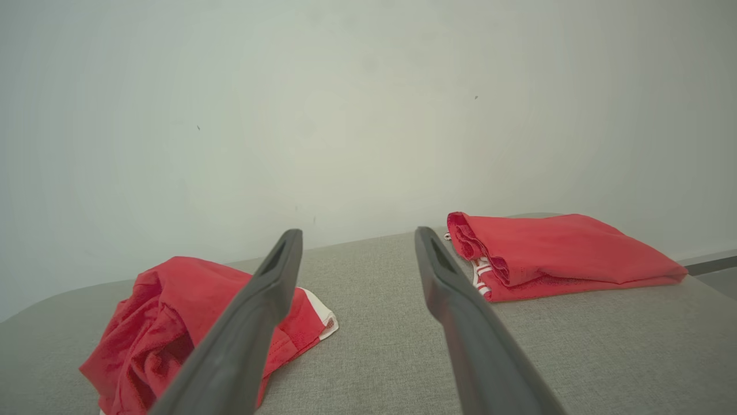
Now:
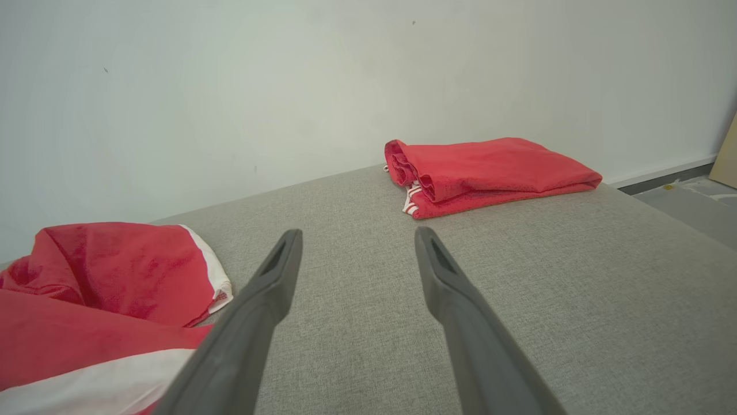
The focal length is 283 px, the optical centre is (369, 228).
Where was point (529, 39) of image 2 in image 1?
[592, 114]
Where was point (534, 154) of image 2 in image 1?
[610, 240]
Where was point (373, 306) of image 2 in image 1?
[450, 400]
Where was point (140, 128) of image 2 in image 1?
[220, 180]
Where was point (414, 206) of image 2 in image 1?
[485, 287]
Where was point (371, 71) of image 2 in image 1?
[432, 140]
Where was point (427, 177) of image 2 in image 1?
[500, 259]
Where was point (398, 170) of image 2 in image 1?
[463, 243]
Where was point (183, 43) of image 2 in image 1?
[269, 111]
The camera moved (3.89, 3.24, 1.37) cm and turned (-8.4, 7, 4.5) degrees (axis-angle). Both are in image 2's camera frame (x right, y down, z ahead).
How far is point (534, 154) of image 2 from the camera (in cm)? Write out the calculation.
In image 1: (610, 240)
Lens distortion: small
Corrected for the turn = (610, 240) rotated by (8.4, -7, -4.5) degrees = (556, 183)
Shift in y = 183 - 154 = 29 px
Pixels from centre = 183 - 228 = -45 px
Depth = (focal length × move down - pixels from centre × move ahead) / shift = (283 × 3.24 - (-45) × 1.37) / 29 = (916.92 - (-61.65)) / 29 = 978.57 / 29 = 33.7 cm
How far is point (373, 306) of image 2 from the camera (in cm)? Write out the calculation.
In image 1: (450, 400)
Lens distortion: small
Corrected for the turn = (450, 400) rotated by (8.4, -7, -4.5) degrees = (420, 339)
Shift in x = 420 - 373 = 47 px
Pixels from centre = 420 - 369 = 51 px
Depth = (focal length × move right - pixels from centre × move ahead) / shift = (283 × 3.89 - 51 × 1.37) / 47 = (1100.87 - 69.87) / 47 = 1031 / 47 = 21.9 cm
